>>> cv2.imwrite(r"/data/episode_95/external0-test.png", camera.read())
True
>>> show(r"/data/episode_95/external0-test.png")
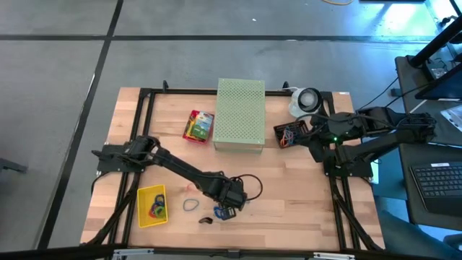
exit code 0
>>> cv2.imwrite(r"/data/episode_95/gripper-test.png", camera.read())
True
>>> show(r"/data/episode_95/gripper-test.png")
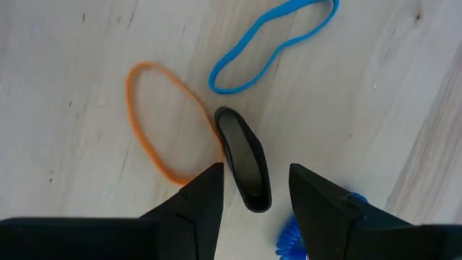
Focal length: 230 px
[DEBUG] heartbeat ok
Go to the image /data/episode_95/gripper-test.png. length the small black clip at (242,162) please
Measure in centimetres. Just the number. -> 6.0
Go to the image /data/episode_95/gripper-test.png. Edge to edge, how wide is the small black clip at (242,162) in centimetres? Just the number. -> 2.1
